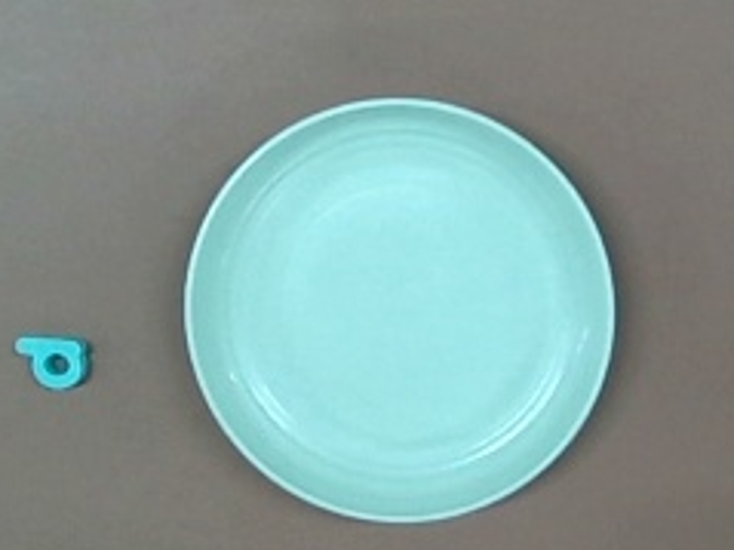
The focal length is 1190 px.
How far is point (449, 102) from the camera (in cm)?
56.4
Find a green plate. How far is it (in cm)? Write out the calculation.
Pixel: (397, 299)
Opposite edges: (185, 310), (612, 310)
Size in pixels = 612 - 185 = 427 px
True size: about 19.9 cm
Depth = focal length * true size / size in pixels = 1190 * 19.9 / 427 = 55.5 cm
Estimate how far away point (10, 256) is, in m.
0.572
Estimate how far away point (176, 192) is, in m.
0.568
